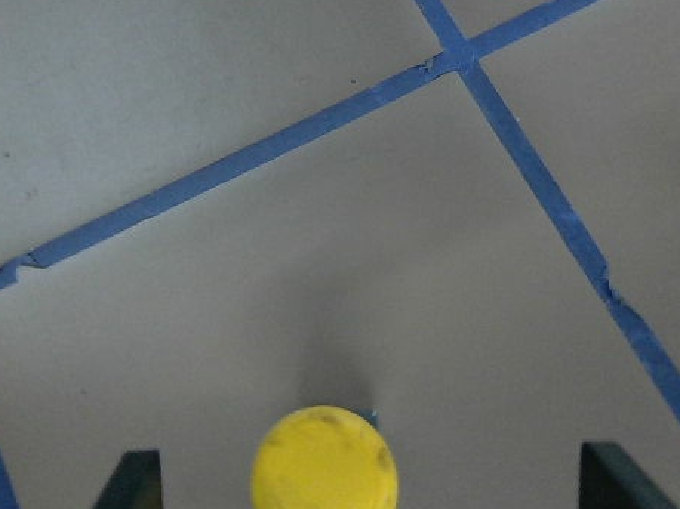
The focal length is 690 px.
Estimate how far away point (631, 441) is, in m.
0.248
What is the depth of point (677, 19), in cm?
28.8
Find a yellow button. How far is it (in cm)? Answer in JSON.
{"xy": [323, 486], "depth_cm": 17.9}
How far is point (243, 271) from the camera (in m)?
0.277
